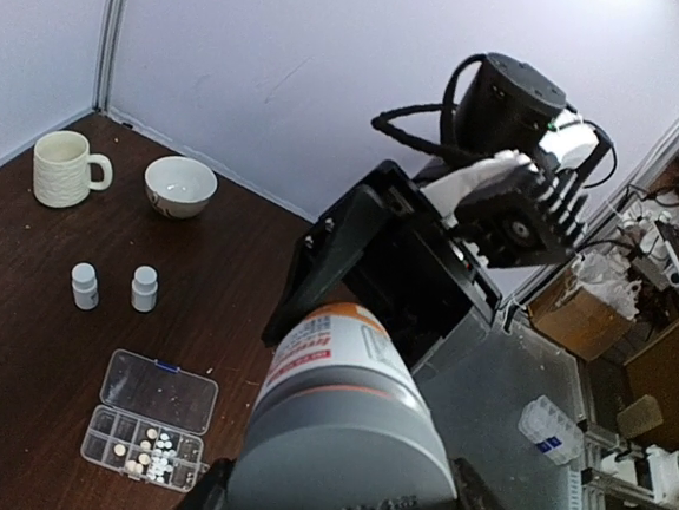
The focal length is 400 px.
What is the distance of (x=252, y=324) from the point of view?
21.25 inches

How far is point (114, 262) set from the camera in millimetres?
505

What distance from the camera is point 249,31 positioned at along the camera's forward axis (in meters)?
0.62

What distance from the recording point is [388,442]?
6.9 cm

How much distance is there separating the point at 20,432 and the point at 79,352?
4.92 inches

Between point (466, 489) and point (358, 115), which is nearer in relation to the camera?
point (466, 489)

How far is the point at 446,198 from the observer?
0.19 metres

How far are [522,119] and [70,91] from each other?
2.732 ft

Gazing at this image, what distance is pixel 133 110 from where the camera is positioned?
2.530 feet

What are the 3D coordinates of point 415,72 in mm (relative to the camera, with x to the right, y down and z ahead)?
(125, -301, 602)

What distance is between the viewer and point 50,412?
0.34 meters

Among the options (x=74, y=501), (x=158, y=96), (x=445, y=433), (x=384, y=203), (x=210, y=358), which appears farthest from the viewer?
(x=158, y=96)

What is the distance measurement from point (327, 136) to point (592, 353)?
2.590 feet

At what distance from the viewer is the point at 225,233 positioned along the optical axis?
0.64 m

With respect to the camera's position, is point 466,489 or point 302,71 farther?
point 302,71

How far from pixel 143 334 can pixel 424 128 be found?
21.48 inches

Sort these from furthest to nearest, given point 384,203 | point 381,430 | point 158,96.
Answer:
point 158,96, point 384,203, point 381,430

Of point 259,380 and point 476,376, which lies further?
point 476,376

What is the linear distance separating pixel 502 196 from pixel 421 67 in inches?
21.58

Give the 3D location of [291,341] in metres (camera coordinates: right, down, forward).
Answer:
(-0.016, 0.028, 0.126)

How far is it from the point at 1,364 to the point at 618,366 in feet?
11.44

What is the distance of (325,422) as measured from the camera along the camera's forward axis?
71 millimetres

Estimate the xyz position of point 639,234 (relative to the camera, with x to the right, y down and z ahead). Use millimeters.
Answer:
(576, -48, 614)
